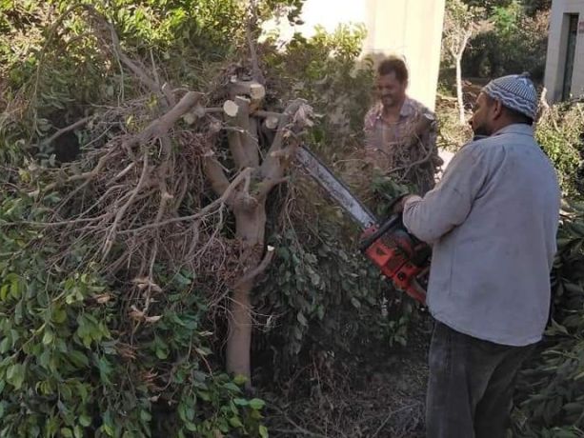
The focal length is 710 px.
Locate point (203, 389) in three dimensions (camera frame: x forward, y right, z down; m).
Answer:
(2.87, -0.36, 0.69)

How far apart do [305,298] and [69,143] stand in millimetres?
1573

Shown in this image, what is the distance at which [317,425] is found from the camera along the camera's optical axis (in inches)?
136

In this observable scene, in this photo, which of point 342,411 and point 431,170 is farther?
point 431,170

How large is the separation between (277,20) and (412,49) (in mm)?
1779

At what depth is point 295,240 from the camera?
322cm

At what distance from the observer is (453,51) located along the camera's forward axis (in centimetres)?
1482

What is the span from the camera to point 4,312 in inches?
101

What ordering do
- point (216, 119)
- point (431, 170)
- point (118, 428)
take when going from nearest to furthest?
point (118, 428) < point (216, 119) < point (431, 170)

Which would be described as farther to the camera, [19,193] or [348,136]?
[348,136]

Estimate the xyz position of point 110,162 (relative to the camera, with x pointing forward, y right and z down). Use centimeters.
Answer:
(302, -77, -24)

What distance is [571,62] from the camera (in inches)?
502

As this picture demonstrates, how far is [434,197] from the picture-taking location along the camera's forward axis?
2561mm

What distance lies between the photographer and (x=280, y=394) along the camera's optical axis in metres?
3.56

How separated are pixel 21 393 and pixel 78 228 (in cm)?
68

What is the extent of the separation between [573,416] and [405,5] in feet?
15.1

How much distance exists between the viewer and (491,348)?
2.62 meters

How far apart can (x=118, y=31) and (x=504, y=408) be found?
3462mm

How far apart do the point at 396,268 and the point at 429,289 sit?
0.25 metres

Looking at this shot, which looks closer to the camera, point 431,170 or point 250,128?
point 250,128

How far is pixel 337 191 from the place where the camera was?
10.4 ft

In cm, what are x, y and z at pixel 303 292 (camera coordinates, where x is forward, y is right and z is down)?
(324, 5, 34)

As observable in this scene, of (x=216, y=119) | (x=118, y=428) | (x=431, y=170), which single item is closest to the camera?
(x=118, y=428)
